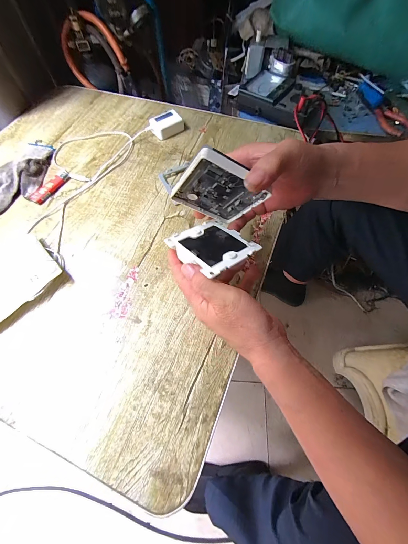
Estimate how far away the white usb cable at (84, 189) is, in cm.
45.7
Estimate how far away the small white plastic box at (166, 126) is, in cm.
51.2
